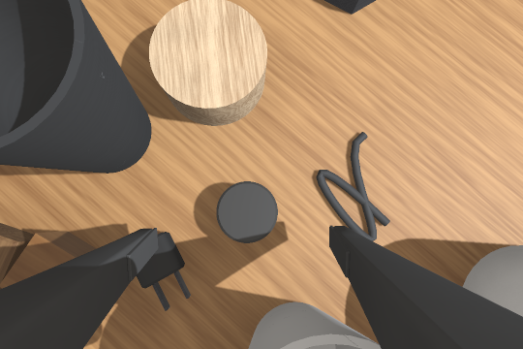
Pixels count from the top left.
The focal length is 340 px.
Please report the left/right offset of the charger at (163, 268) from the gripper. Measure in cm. left by 4.3 centimetres
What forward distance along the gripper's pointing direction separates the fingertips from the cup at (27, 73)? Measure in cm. 0.6 centimetres
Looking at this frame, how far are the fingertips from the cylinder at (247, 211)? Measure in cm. 1.7 centimetres
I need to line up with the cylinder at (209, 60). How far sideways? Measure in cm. left by 1.8 centimetres
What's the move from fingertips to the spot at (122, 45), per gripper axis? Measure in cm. left by 7.8 centimetres, then up by 10.3 centimetres, then forward by 6.1 centimetres
